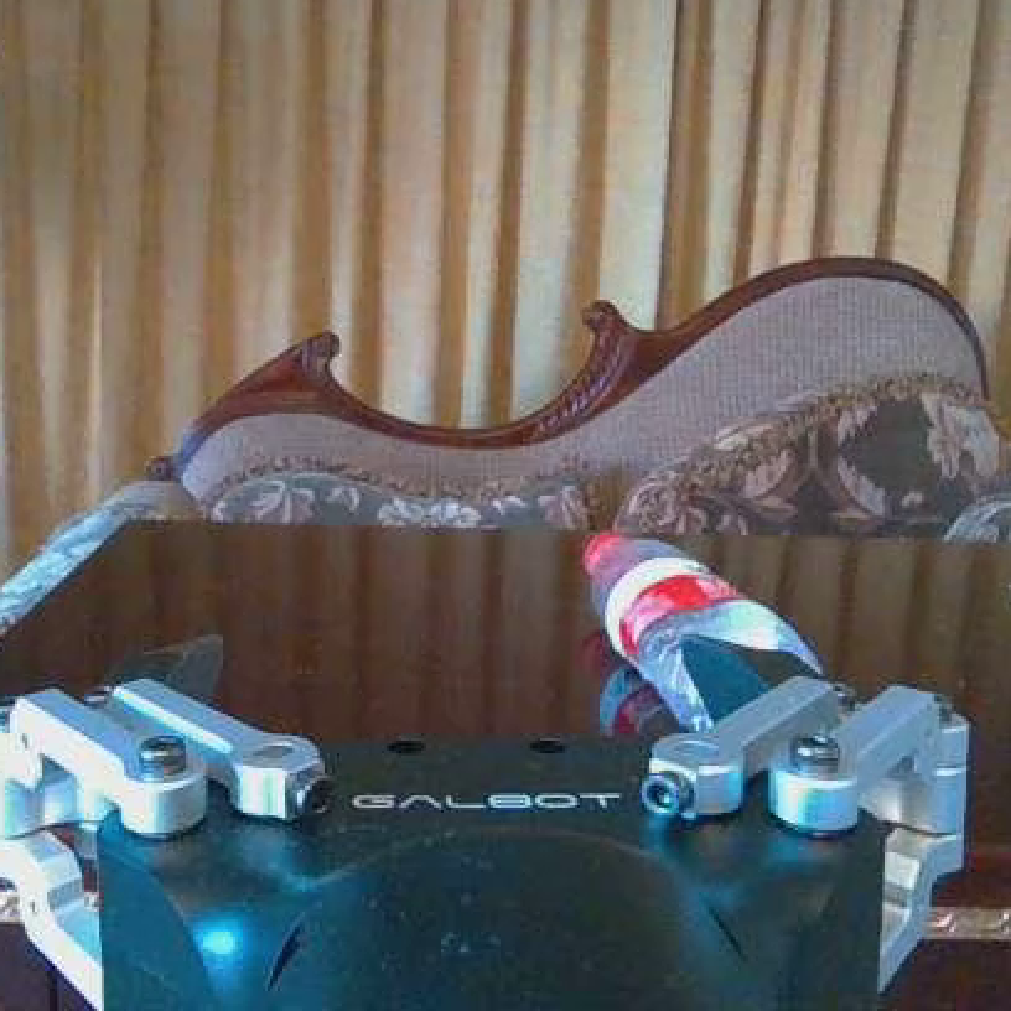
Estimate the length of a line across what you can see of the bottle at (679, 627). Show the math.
Real span ≈ 6.3 cm
Edges: (634, 668), (727, 585)
Span in pixels = √((727 − 634)² + (668 − 585)²) = 125 px
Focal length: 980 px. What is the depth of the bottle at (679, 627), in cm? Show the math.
Distance from the camera = focal length × real span ÷ span in pixels = 980 × 6.3 ÷ 125 = 49.4 cm
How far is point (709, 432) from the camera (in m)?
1.889
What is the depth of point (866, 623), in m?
0.614
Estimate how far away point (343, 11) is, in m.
2.354
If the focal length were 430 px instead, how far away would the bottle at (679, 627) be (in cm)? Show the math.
Distance from the camera = focal length × real span ÷ span in pixels = 430 × 6.3 ÷ 125 = 21.7 cm
